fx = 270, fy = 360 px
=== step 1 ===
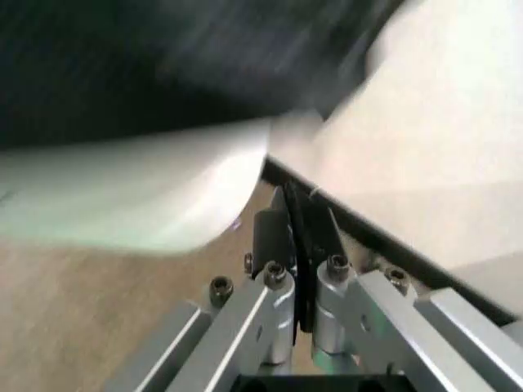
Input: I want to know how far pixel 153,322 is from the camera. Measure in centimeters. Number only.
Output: 39.9
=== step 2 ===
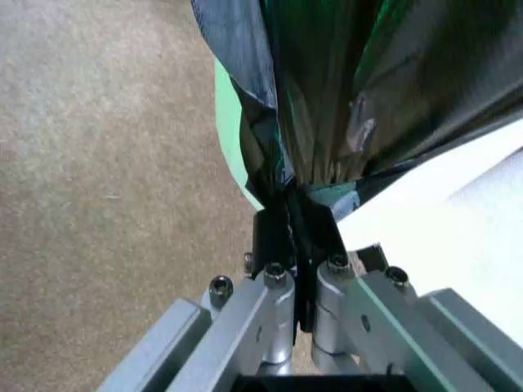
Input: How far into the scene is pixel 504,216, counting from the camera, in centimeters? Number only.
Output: 35.8
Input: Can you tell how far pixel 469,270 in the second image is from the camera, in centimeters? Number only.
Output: 40.1
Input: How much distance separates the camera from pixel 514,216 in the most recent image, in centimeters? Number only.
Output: 35.1
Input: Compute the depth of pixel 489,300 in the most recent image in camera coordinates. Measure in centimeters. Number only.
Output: 39.0
